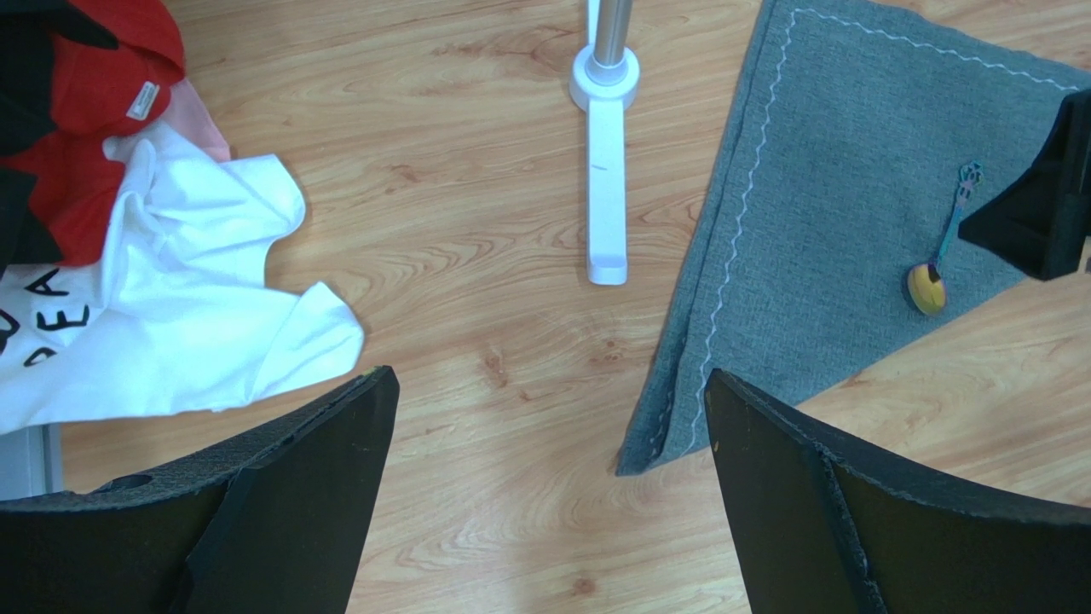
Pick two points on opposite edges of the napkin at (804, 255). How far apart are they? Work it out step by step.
True size ≈ 23.4 cm
Endpoints: (698, 222), (971, 309)
Apparent size = √((971 − 698)² + (309 − 222)²) = 287 px
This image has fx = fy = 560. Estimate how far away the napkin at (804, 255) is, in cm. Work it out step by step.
Depth = focal length × true size / apparent size = 560 × 23.4 / 287 = 45.7 cm
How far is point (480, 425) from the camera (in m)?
0.42
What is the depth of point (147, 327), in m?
0.40
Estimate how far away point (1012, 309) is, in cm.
45.3
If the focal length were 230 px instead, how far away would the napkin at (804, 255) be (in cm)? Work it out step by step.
Depth = focal length × true size / apparent size = 230 × 23.4 / 287 = 18.8 cm
